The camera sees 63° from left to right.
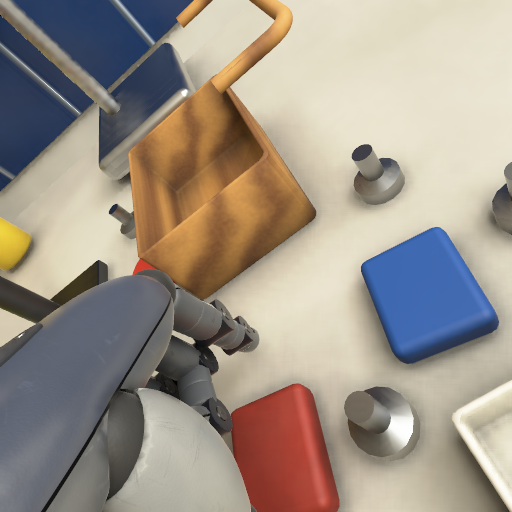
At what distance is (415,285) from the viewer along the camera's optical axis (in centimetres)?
18.6

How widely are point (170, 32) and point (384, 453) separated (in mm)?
732

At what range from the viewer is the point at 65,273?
0.440m

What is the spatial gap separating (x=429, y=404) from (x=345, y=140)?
184mm

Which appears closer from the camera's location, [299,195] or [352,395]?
[352,395]

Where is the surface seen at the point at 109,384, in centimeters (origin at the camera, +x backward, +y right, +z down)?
(-9.2, -3.2, 2.8)

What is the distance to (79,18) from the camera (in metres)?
0.650

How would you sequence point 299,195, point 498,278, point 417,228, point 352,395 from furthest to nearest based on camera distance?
point 299,195 > point 417,228 > point 498,278 > point 352,395

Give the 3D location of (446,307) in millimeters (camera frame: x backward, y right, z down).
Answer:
(-173, 79, 21)

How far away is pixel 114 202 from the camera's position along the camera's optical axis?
18.19 inches

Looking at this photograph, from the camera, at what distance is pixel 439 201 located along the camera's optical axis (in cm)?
22.1

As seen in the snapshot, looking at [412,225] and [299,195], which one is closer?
[412,225]

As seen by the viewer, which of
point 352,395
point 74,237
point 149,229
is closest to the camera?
point 352,395

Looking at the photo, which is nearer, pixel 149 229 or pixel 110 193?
pixel 149 229

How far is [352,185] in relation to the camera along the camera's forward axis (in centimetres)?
26.4

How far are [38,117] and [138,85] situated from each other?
332 mm

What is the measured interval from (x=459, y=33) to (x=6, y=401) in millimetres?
325

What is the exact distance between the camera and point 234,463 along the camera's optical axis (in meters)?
0.105

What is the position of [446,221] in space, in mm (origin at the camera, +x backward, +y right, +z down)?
(-212, 97, -18)

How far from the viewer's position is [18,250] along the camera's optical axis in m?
0.518

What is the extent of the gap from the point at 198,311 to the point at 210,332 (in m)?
0.016

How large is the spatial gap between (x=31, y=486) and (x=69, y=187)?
569mm

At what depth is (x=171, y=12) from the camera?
26.67 inches
